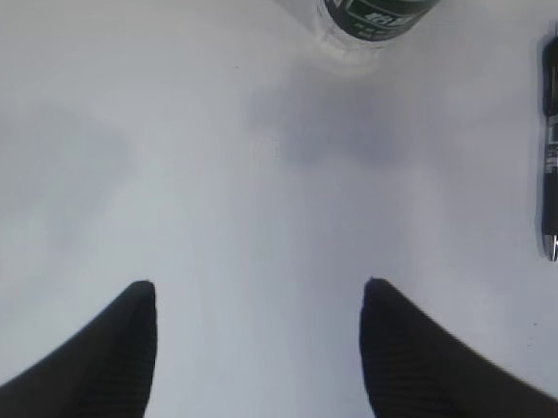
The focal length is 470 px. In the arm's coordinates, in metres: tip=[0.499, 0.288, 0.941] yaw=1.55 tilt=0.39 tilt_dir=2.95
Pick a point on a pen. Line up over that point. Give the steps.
Pen: at (550, 53)
Spot straight below the gripper: (235, 249)
Gap right in the picture ≈ 0.184 m
Gap up in the picture ≈ 0.117 m
Picture right, in the arm's axes = (cos(yaw), sin(yaw)) = (cos(1.55), sin(1.55)) = (0.021, 1.000)
Picture up, in the arm's axes = (-sin(yaw), cos(yaw)) = (-1.000, 0.021)
Move = gap right × picture right + gap up × picture up = 0.184 × (0.021, 1.000) + 0.117 × (-1.000, 0.021) = (-0.113, 0.186) m
Goal = tip + move = (0.499, 0.288) + (-0.113, 0.186) = (0.386, 0.474) m
Length of the move = √((-0.113)² + 0.186²) = 0.218 m
Lined up already (within 0.02 m)? 0.218 ≥ 0.02, so no
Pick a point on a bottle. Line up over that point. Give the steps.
Bottle: at (366, 10)
Spot straight below the gripper: (235, 249)
Gap right in the picture ≈ 0.057 m
Gap up in the picture ≈ 0.116 m
Picture right, in the arm's axes = (cos(yaw), sin(yaw)) = (cos(1.55), sin(1.55)) = (0.021, 1.000)
Picture up, in the arm's axes = (-sin(yaw), cos(yaw)) = (-1.000, 0.021)
Move = gap right × picture right + gap up × picture up = 0.057 × (0.021, 1.000) + 0.116 × (-1.000, 0.021) = (-0.115, 0.059) m
Goal = tip + move = (0.499, 0.288) + (-0.115, 0.059) = (0.384, 0.347) m
Length of the move = √((-0.115)² + 0.059²) = 0.129 m
Lined up already (within 0.02 m)? 0.129 ≥ 0.02, so no
